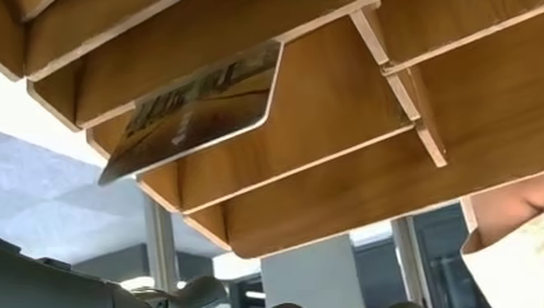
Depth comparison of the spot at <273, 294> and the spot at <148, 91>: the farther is the spot at <273, 294>.
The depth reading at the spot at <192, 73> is 0.168 meters.
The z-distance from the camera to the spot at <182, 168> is 0.222 meters.
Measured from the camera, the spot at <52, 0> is 0.174 meters away.
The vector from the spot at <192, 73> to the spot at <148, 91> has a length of 0.017 meters.
